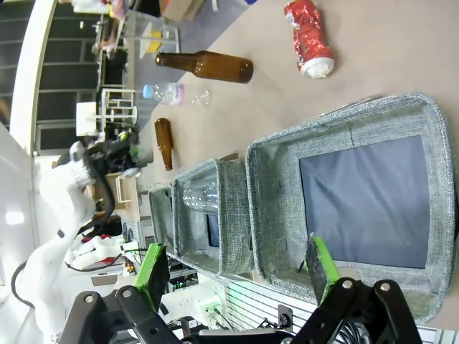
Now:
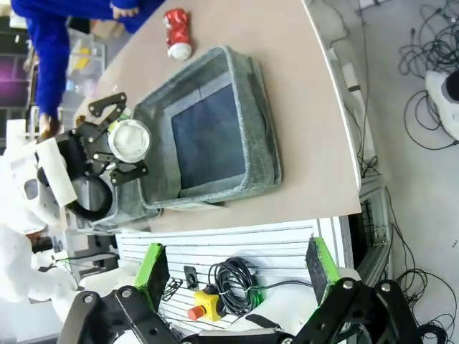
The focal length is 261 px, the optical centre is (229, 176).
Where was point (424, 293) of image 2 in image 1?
out of view
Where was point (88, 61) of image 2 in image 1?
[161, 44]
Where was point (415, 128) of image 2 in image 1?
out of view
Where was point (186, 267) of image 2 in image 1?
[280, 306]
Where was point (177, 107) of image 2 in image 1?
[311, 148]
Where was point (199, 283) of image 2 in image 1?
[293, 325]
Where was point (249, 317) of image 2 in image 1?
out of view
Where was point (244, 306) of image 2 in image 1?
out of view
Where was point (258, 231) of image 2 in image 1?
hidden
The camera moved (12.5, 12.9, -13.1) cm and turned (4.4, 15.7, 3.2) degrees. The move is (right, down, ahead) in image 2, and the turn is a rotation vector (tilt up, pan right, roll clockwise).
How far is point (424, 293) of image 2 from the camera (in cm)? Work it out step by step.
Same point in image 1: out of view, so can't triangulate
Depth ≈ 93.5 cm
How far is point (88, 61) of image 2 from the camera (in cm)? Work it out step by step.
Same point in image 1: (161, 44)
Lens distortion: too large to triangulate
Depth ≈ 321.5 cm
